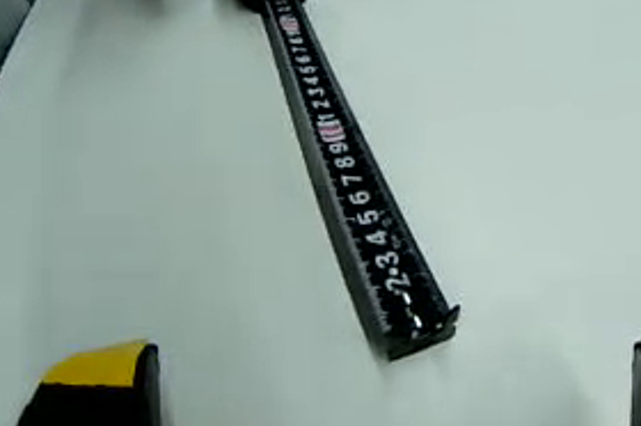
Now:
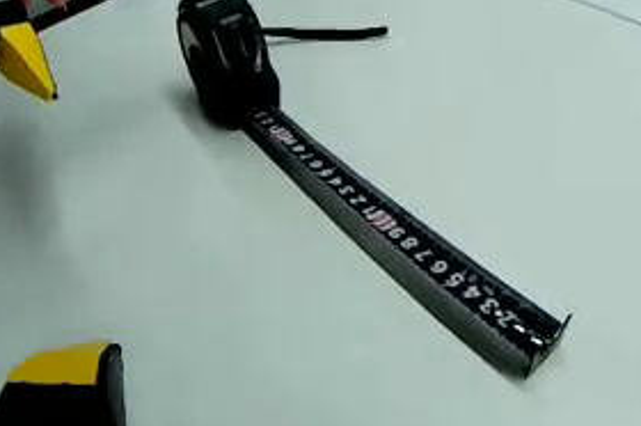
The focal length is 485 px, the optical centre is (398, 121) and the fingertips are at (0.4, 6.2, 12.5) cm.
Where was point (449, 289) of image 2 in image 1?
[354, 226]
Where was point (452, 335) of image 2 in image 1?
[343, 282]
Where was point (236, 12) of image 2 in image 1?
out of view
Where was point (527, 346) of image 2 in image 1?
[401, 324]
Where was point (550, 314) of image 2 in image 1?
[443, 296]
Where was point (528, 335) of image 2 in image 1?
[411, 310]
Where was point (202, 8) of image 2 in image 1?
out of view
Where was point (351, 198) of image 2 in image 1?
[315, 100]
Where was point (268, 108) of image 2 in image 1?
out of view
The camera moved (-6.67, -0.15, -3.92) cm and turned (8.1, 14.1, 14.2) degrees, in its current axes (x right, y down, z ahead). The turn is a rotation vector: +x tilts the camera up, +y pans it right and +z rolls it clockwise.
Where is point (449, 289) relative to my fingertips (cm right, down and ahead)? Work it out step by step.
Same point in image 1: (354, 226)
Lens distortion: small
With the camera's turn undone = (354, 226) rotated by (-8.1, -14.1, -14.2) degrees = (264, 331)
Disparity in x = 264 - 449 = -185 px
Pixels from centre = 264 - 398 = -134 px
Depth = (focal length * move right - pixels from centre * move ahead) / disparity = (485 * (-6.67) - (-134) * (-3.92)) / (-185) = (-3234.95 - 525.28) / (-185) = -3760.23 / (-185) = 20.3 cm
Right of the camera ≈ 2.2 cm
Down from the camera ≈ 7.4 cm
From the fingertips = (right, down, depth) - fingertips = (2.2, 7.4, 20.3) - (0.4, 6.2, 12.5) = (1.8, 1.2, 7.8) cm
Would closing now pinch that exact spot? no
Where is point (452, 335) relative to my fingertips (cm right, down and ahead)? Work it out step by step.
Same point in image 1: (343, 282)
Lens distortion: significant, but it mostly cancels in the depth
With the camera's turn undone = (343, 282) rotated by (-8.1, -14.1, -14.2) degrees = (266, 399)
Disparity in x = 266 - 452 = -186 px
Pixels from centre = 266 - 398 = -132 px
Depth = (focal length * move right - pixels from centre * move ahead) / disparity = (485 * (-6.67) - (-132) * (-3.92)) / (-186) = (-3234.95 - 517.44) / (-186) = -3752.39 / (-186) = 20.2 cm
Right of the camera ≈ 2.4 cm
Down from the camera ≈ 9.6 cm
From the fingertips = (right, down, depth) - fingertips = (2.4, 9.6, 20.2) - (0.4, 6.2, 12.5) = (2.0, 3.4, 7.7) cm
Would closing now pinch that exact spot? no
